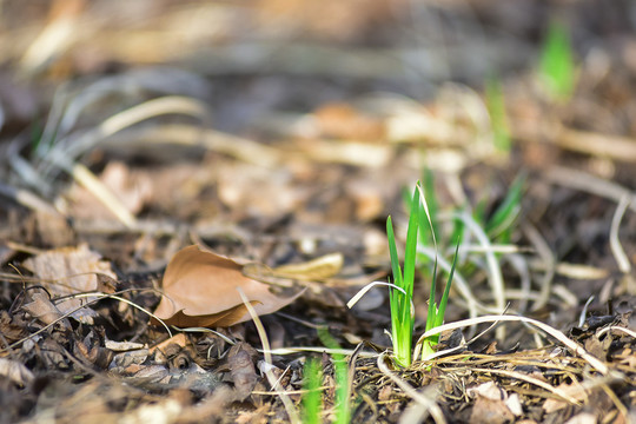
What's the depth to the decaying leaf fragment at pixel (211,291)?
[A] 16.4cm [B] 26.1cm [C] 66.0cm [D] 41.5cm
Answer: D
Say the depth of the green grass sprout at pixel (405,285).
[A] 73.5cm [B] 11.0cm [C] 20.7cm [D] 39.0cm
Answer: D
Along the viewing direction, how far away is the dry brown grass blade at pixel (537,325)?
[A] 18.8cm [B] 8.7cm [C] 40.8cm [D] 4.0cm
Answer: C
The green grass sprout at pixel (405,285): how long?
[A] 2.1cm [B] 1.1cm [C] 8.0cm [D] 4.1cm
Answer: C
